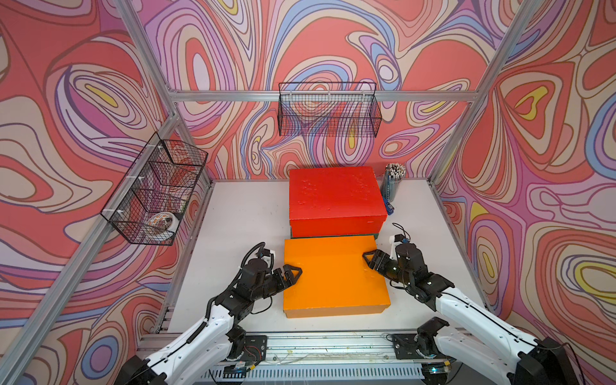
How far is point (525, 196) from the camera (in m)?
0.719
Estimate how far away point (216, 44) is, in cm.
79.9
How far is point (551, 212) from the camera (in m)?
0.646
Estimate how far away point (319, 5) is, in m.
0.732
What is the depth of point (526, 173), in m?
0.716
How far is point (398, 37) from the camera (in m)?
0.797
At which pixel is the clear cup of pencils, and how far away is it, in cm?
(394, 174), 100.1 cm
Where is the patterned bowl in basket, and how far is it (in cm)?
(161, 226), 70.9 cm
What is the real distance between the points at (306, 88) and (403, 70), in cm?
35.9
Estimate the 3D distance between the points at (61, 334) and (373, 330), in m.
0.830
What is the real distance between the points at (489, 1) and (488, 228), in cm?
73.5
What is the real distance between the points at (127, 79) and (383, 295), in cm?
104.3
